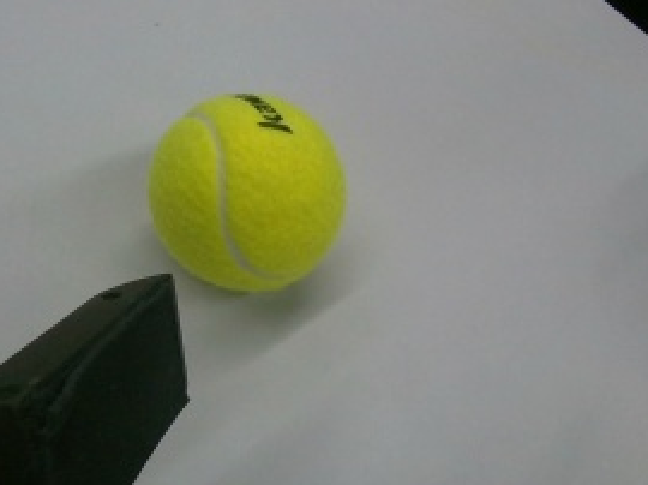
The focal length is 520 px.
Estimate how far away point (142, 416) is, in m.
0.077
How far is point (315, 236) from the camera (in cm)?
16.8
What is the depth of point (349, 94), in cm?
27.6
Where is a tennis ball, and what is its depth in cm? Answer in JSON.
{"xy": [246, 176], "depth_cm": 15.2}
